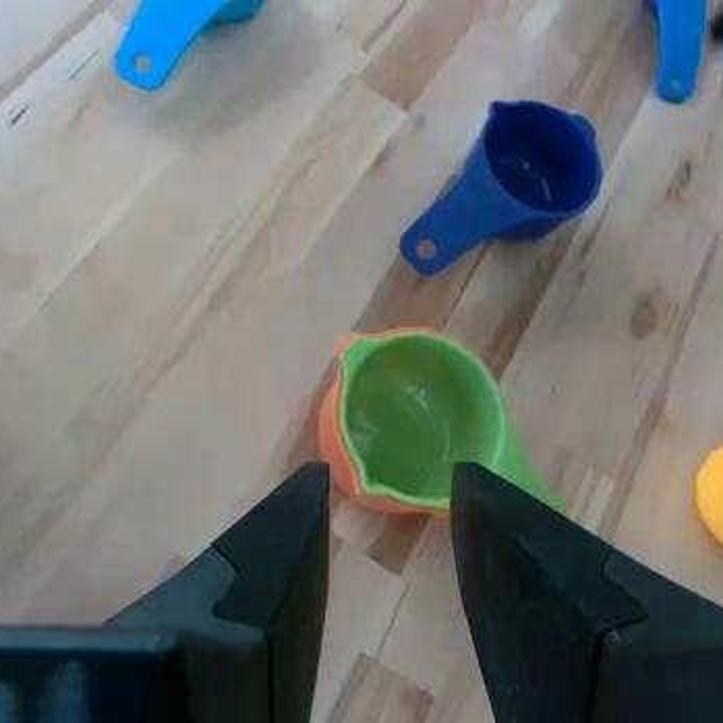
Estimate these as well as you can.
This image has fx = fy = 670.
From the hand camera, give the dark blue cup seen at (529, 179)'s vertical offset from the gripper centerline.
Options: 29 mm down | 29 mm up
29 mm up
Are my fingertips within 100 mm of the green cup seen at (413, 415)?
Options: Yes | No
No
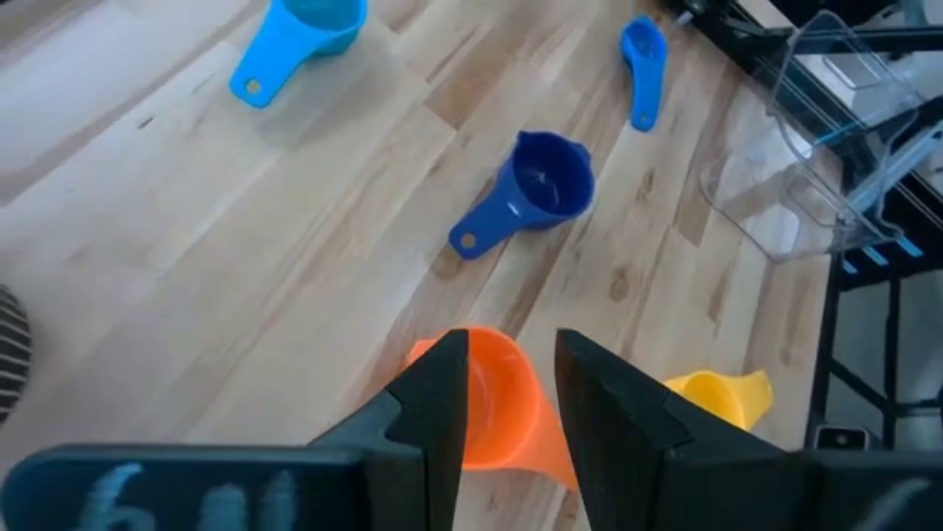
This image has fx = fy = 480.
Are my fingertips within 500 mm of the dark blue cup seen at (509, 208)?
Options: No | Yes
Yes
